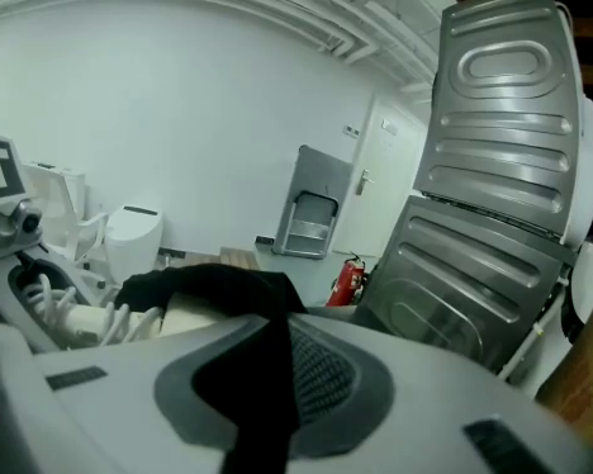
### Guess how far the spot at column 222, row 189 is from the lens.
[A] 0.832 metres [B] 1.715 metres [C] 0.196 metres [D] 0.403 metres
B

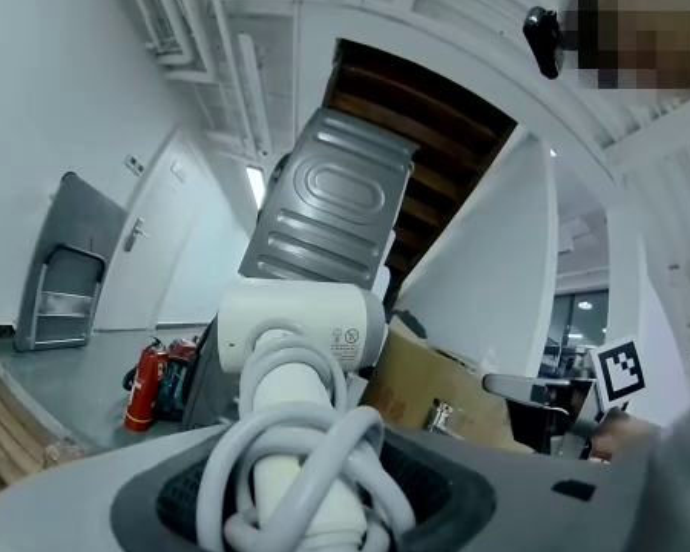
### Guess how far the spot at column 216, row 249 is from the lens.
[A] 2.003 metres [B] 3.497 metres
B

